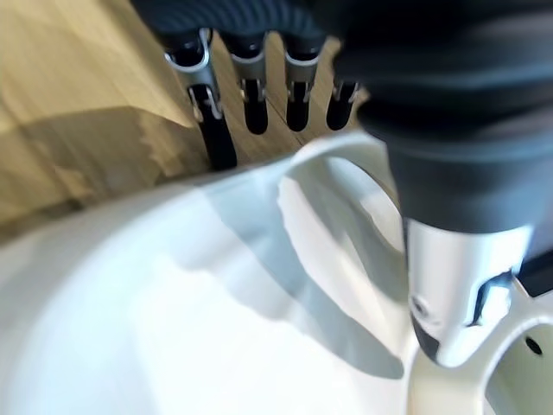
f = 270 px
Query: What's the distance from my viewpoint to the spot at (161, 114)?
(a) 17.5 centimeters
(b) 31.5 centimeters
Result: a
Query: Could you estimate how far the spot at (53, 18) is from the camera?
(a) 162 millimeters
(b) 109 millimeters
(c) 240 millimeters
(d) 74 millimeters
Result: a
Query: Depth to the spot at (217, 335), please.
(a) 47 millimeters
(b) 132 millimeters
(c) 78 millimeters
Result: b
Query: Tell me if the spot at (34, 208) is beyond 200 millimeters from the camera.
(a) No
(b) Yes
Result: a
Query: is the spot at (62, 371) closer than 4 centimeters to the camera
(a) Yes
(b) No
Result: b
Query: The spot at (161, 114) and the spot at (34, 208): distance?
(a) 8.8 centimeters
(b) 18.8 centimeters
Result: a
